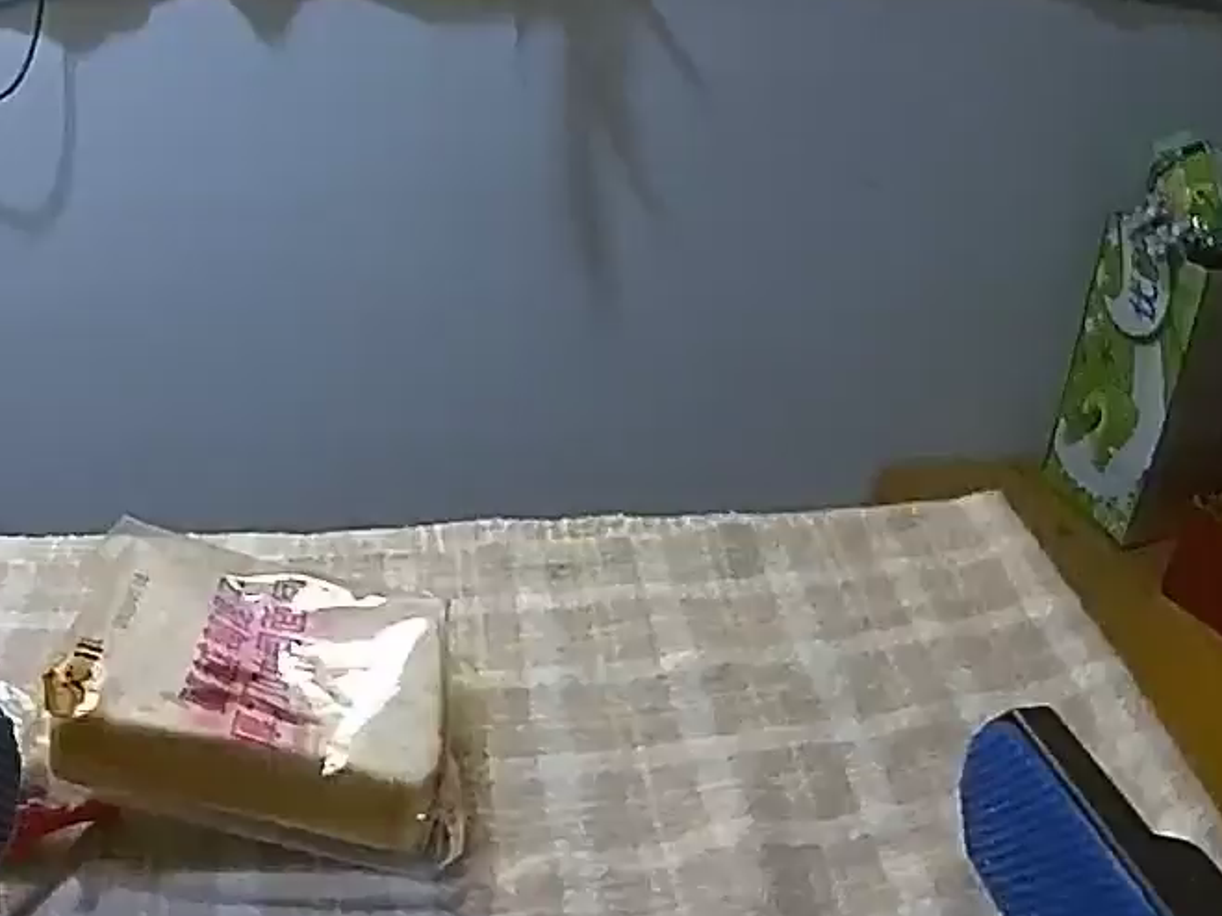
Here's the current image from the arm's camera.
the bagged bread loaf width, estimated (inches) ... 4.1
the bagged bread loaf depth (from camera) (inches) ... 11.6
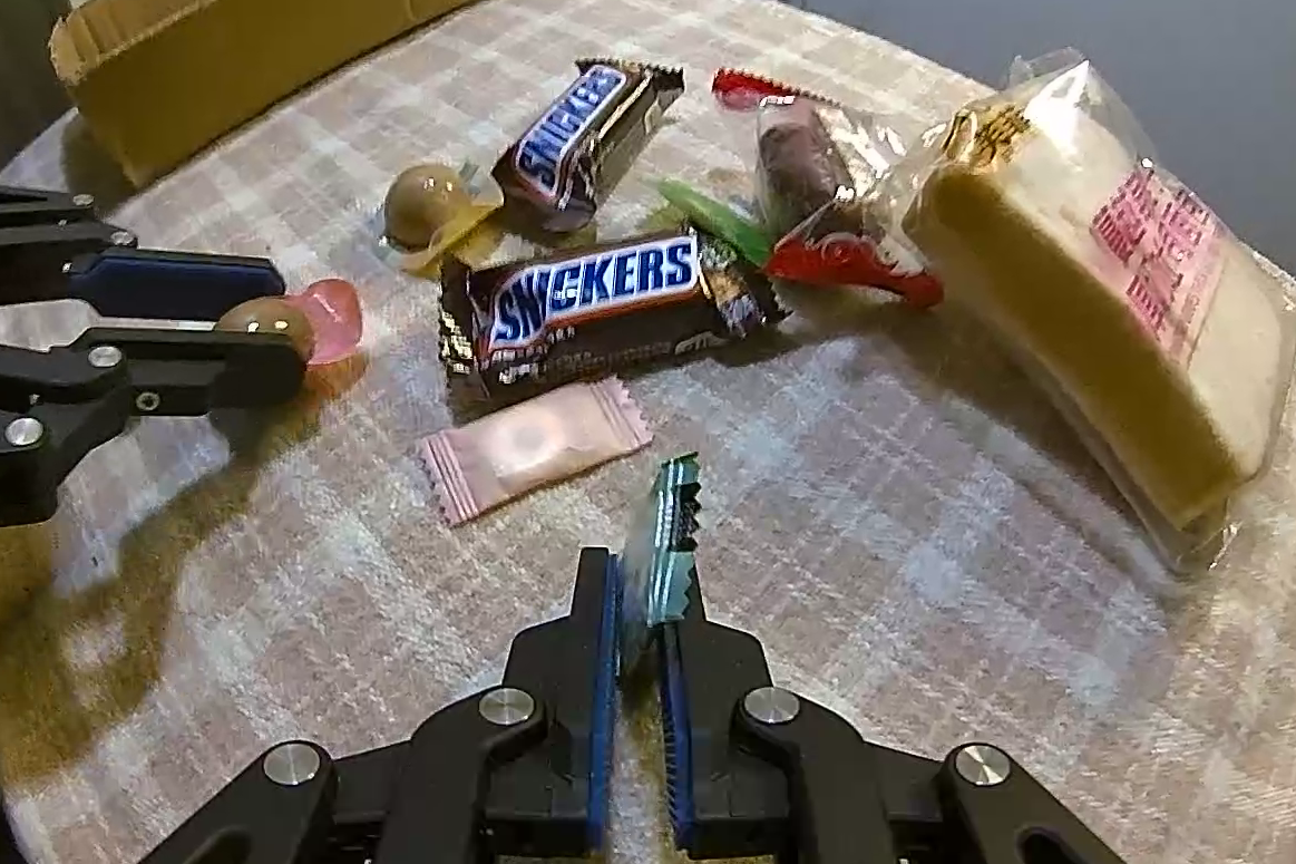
the pink sachet depth (from camera) (inches) ... 5.9
